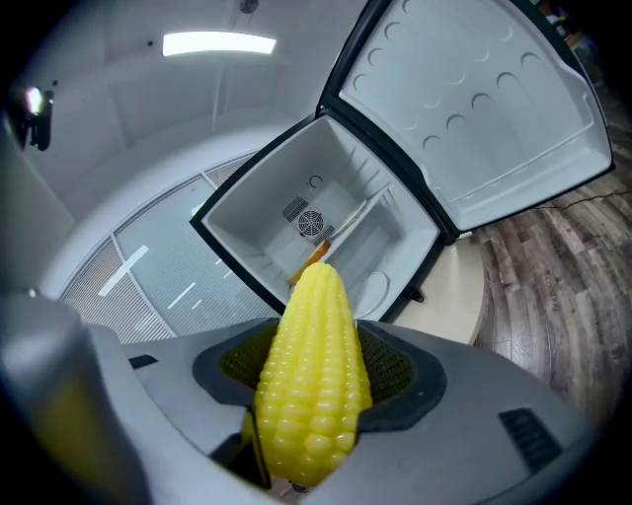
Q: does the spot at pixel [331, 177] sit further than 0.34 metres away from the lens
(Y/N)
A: Y.
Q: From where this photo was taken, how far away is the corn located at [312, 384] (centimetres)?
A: Around 5.3 centimetres.
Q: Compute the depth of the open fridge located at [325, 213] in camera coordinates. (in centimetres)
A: Around 48.6 centimetres.
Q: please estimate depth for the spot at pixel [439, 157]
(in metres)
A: Around 0.202 metres.
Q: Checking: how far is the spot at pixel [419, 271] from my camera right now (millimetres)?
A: Around 307 millimetres.
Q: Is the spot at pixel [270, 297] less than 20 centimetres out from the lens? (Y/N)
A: N.
